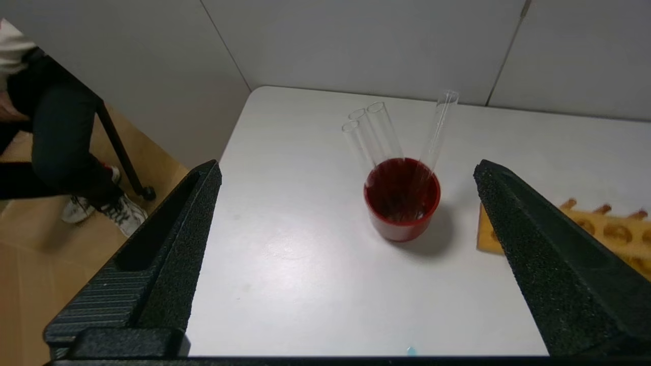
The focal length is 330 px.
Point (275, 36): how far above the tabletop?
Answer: 11.1 centimetres
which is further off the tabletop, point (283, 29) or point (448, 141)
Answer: Point (283, 29)
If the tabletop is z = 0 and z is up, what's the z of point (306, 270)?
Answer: 0.0 centimetres
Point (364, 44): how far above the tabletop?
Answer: 10.4 centimetres
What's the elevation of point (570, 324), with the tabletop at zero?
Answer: 34.1 centimetres
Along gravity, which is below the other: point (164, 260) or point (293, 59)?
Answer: Point (293, 59)
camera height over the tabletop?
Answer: 43.2 centimetres
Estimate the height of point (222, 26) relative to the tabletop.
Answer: 12.7 centimetres
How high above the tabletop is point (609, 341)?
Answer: 35.1 centimetres
